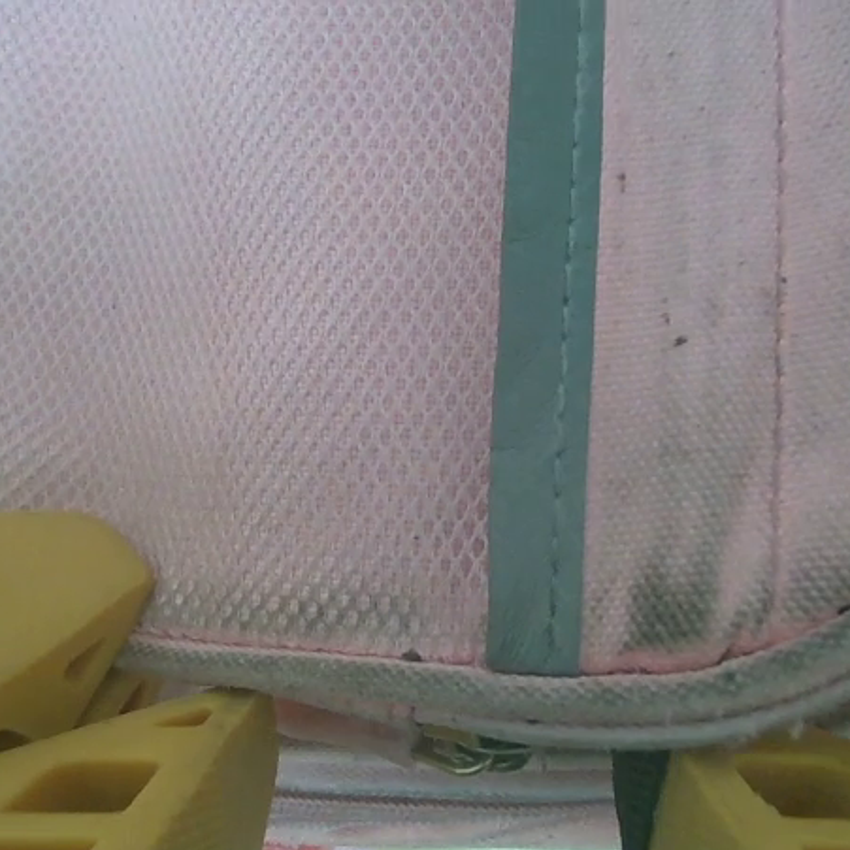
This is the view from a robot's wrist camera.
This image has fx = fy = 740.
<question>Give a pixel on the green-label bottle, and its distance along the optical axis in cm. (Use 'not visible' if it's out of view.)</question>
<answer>not visible</answer>
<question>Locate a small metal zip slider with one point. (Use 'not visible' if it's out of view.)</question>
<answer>(477, 747)</answer>
